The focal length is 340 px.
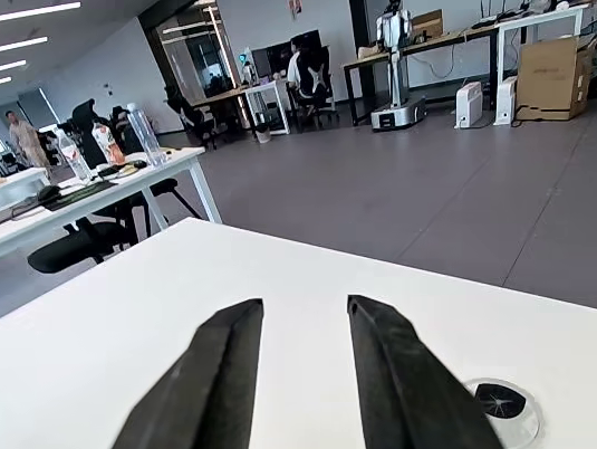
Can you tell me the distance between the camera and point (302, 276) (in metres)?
0.403

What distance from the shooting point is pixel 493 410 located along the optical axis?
7.67 inches

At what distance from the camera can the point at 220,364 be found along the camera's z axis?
0.208 feet

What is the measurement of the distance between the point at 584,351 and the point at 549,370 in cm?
3.0

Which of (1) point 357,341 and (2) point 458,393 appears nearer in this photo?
(2) point 458,393

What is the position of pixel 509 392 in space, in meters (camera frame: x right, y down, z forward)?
(0.138, 0.109, 0.203)

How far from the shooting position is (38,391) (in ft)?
1.179

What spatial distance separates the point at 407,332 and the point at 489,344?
0.727ft

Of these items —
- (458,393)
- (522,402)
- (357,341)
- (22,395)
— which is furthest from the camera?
(22,395)

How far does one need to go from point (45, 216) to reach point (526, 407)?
1281mm

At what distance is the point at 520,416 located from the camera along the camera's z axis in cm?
19.0

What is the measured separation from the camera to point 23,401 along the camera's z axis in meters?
0.351

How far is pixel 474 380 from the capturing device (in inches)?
8.59

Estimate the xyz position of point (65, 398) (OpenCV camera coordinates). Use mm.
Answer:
(-236, 176, 338)

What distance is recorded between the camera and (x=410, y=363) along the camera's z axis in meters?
0.062

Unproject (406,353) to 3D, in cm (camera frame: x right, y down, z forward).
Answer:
(2.1, 2.6, 6.4)

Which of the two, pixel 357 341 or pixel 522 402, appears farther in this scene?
pixel 522 402

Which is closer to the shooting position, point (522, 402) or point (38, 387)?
point (522, 402)

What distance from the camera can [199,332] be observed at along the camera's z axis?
0.074 metres

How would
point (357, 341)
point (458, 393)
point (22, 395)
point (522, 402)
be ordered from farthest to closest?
point (22, 395) > point (522, 402) > point (357, 341) > point (458, 393)

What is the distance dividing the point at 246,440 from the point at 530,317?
0.269 metres

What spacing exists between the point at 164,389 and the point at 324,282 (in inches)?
12.91

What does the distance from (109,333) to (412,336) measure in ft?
1.471
